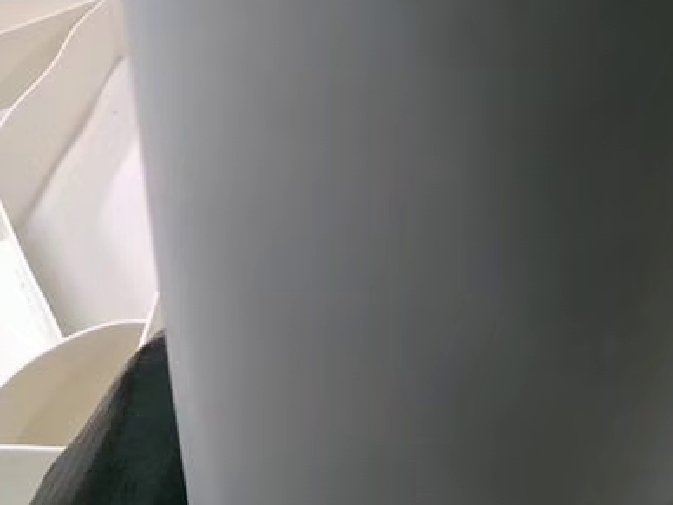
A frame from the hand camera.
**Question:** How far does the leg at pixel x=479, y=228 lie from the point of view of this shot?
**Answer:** Looks like 4.7 centimetres.

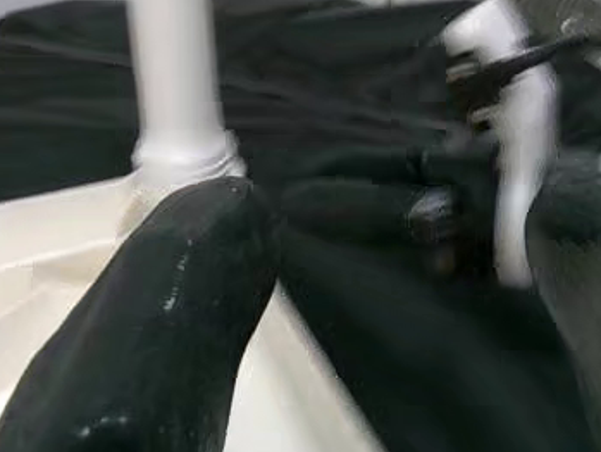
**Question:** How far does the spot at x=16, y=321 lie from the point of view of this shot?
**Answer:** Looks like 31.0 centimetres.

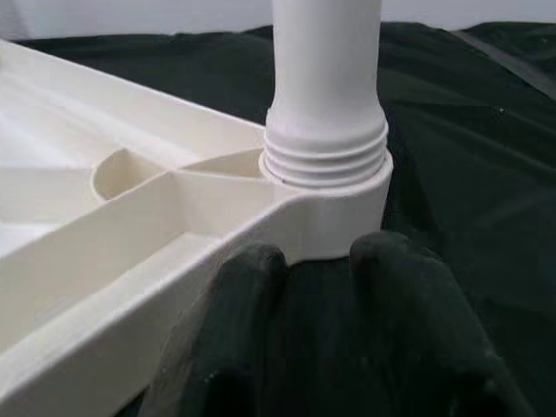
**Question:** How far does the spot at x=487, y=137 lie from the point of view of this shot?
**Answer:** Looks like 25.4 centimetres.

